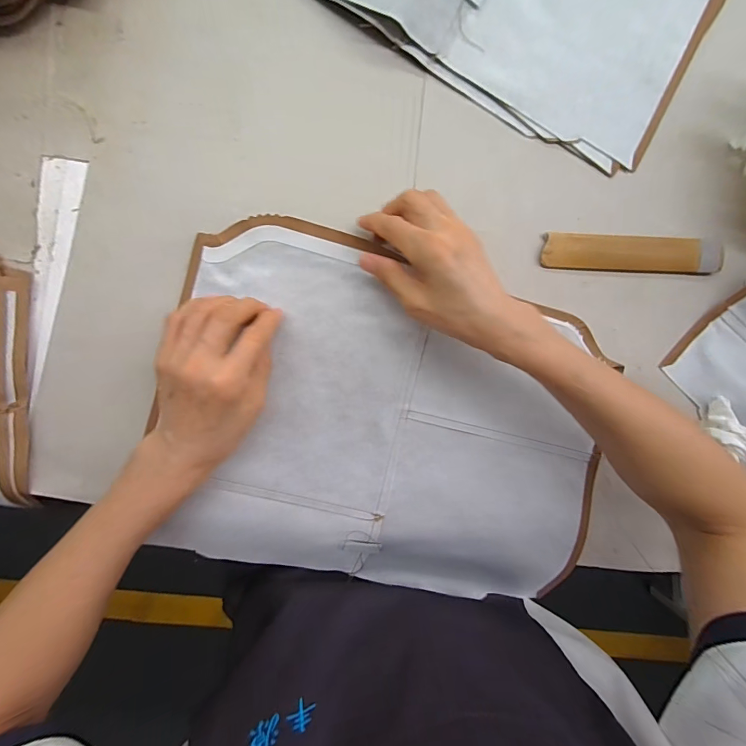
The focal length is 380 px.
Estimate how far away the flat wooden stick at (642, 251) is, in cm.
34.5
